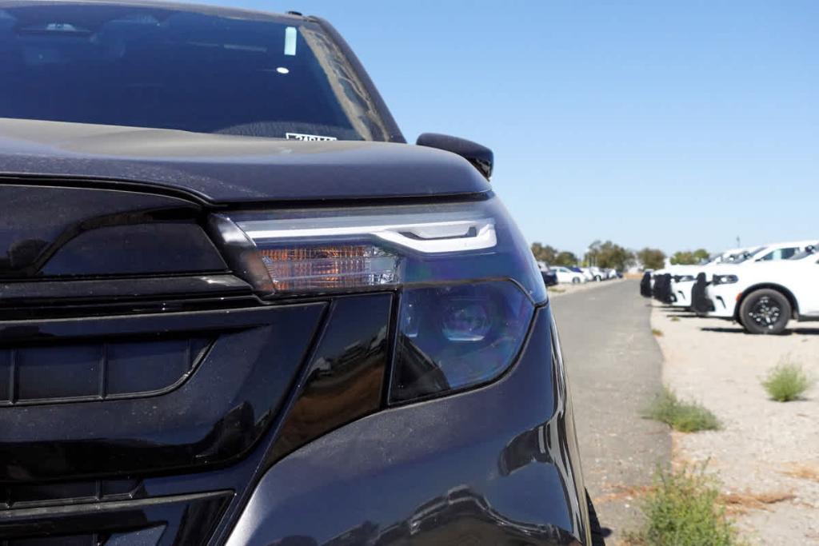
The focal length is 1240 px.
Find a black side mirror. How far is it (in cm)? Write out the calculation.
Position in the image: (462, 149)
Edge pixels: (421, 134), (493, 163)
Size in the image = √((493 - 421)² + (163 - 134)²) = 78 px
True size ≈ 18.6 cm
Distance = focal length × true size / size in the image = 1240 × 18.6 / 78 = 295.7 cm
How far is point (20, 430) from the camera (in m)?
2.227
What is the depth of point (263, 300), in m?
2.315
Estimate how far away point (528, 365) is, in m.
2.387
